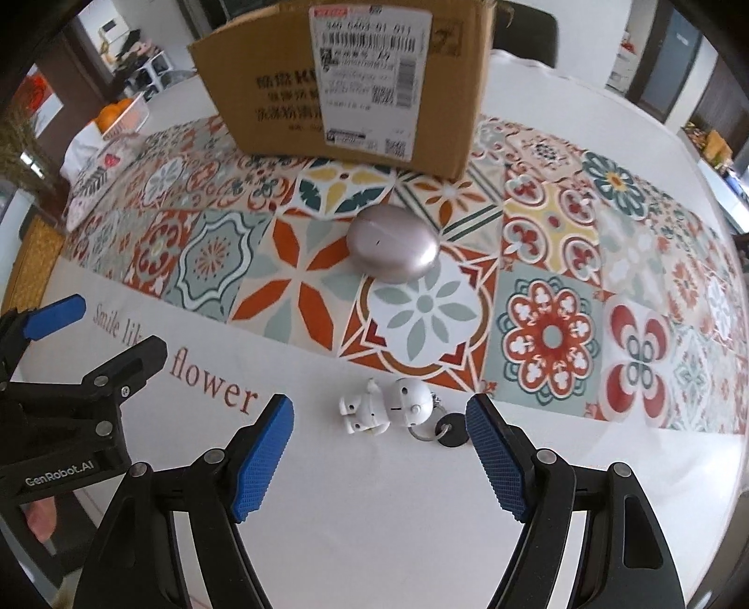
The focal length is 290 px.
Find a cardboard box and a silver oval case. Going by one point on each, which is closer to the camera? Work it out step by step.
Cardboard box: pixel (347, 79), depth ≈ 14.3 cm
Silver oval case: pixel (394, 244), depth ≈ 17.0 cm
Compare the depths: 14.3 < 17.0
Closer to the camera: cardboard box
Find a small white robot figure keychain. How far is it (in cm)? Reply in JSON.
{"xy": [385, 409], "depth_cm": 14.6}
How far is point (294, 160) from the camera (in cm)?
24.3
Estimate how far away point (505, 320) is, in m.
0.18
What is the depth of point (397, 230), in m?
0.17
